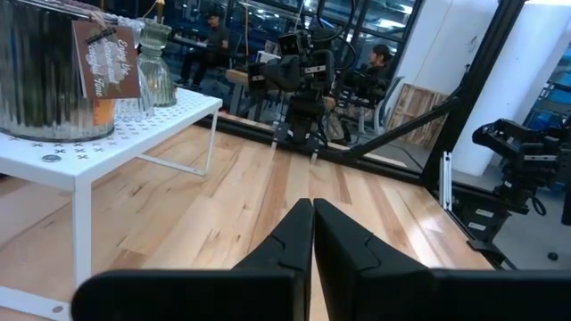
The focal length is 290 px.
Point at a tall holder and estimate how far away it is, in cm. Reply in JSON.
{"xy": [152, 63], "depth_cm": 35.3}
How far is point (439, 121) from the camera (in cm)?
79.6
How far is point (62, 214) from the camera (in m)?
0.351
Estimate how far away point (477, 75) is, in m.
0.682
